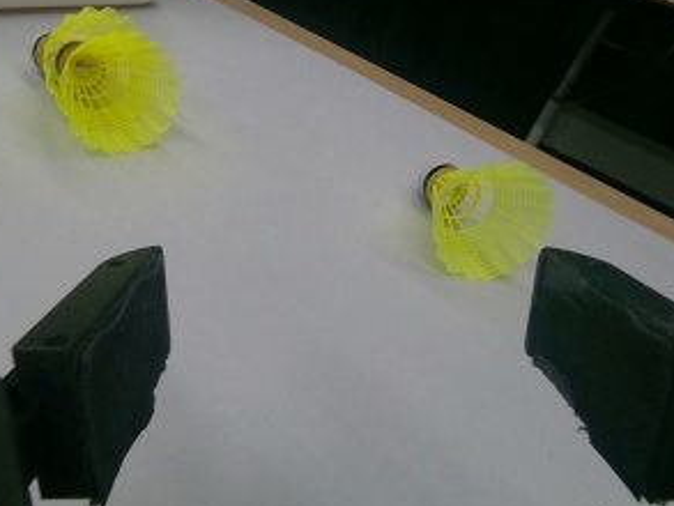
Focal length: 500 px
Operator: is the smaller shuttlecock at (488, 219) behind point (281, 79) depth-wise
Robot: no
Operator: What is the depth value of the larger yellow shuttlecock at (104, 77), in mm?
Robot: roughly 280 mm
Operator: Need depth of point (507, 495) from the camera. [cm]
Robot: roughly 18.0 cm
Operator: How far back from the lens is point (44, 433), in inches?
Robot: roughly 2.5 in
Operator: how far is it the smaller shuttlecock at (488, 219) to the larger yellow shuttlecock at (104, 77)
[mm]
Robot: roughly 236 mm
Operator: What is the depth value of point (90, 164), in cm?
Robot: roughly 25.0 cm
